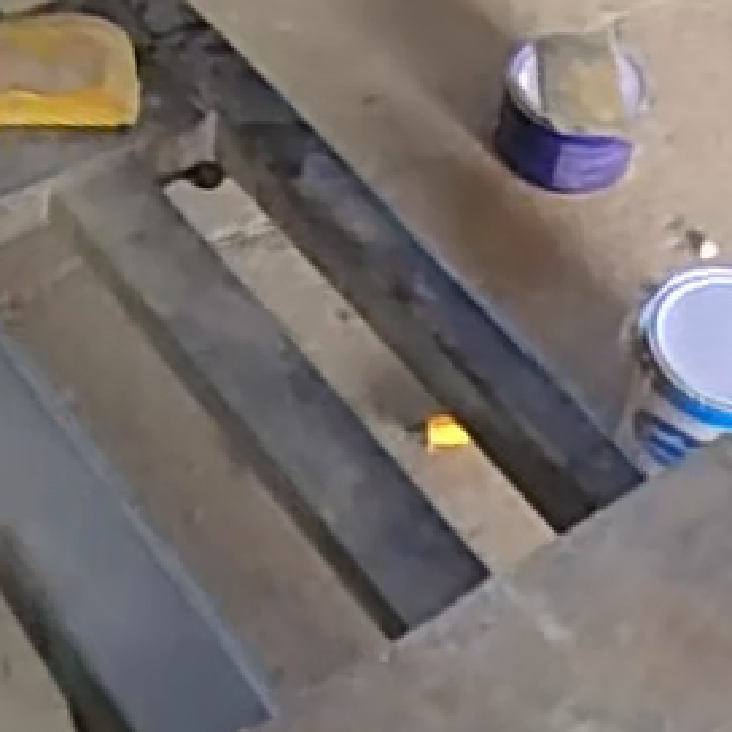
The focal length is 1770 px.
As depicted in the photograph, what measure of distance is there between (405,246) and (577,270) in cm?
103.4

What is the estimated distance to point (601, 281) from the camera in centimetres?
172.2

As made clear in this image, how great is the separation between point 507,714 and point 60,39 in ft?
1.181

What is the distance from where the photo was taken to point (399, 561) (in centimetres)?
62.1

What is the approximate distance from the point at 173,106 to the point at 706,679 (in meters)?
0.334

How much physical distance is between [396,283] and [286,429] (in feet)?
0.275

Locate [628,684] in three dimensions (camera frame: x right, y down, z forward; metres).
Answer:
(0.086, 0.105, 0.580)

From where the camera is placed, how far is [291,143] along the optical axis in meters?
0.743

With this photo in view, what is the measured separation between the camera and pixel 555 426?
653 millimetres

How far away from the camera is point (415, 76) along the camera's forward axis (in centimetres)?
185.1

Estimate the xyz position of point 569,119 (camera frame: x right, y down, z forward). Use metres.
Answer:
(0.195, -0.236, 1.702)

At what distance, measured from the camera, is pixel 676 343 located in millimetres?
1433

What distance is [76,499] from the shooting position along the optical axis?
2.031ft

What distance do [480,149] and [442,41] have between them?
187 mm

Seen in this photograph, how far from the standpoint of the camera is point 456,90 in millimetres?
1840

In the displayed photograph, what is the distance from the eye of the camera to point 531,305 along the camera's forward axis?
1702 mm

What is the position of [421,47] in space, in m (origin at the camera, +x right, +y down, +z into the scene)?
(0.059, -0.340, 1.891)

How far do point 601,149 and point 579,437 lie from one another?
1.150 m
